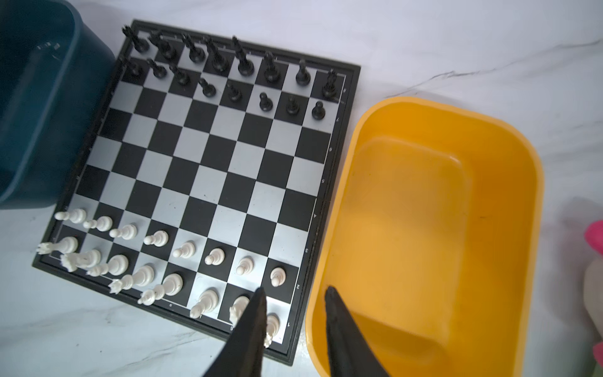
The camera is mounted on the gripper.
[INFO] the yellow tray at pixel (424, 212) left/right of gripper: right
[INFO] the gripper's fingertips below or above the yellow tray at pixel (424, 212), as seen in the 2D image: below
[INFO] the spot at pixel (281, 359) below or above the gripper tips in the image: below
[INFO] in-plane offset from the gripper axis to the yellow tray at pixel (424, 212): right 0.15 m, down 0.05 m
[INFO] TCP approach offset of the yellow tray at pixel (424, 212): 0.13 m
